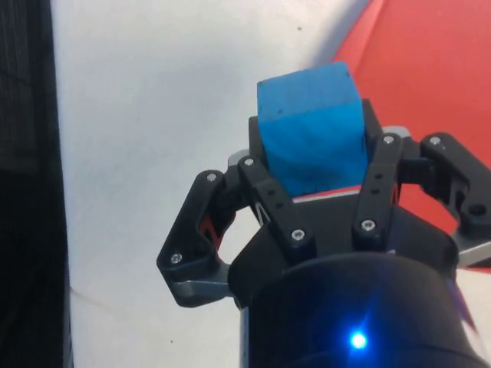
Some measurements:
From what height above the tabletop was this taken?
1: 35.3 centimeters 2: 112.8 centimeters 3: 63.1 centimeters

1

